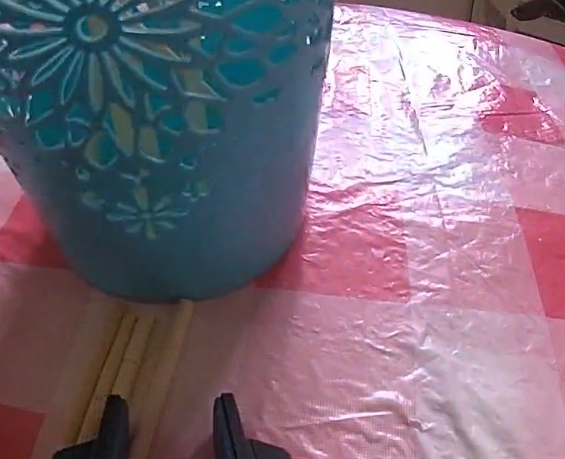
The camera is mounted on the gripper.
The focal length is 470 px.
| the surface at (471, 253) range from camera (cm) | 17 |
| the surface at (400, 148) depth from viewpoint (cm) | 22 |
| closer to camera (the surface at (506, 432) vs the surface at (65, 305)) | surface at (506, 432) |
| the surface at (484, 89) / the surface at (471, 253) distance (cm) | 14 |
| the surface at (39, 110) observed depth (cm) | 9 |
